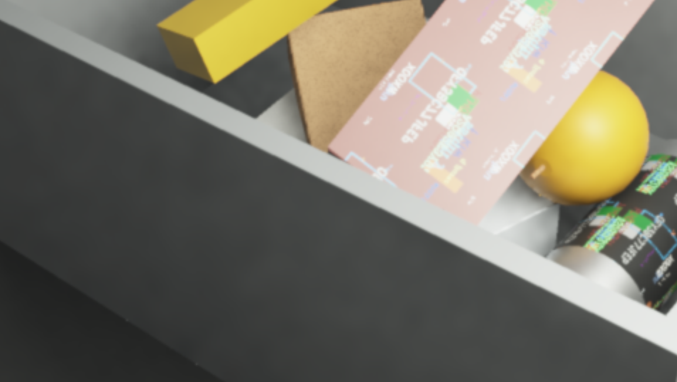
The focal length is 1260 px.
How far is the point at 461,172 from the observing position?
1.719 ft

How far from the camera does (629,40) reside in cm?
71.7

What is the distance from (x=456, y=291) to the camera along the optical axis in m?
0.457

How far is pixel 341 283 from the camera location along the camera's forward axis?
1.649 ft

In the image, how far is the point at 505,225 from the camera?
63.9cm

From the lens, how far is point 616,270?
0.587 metres

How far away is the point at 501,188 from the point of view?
523mm

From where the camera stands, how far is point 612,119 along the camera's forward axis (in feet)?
1.958
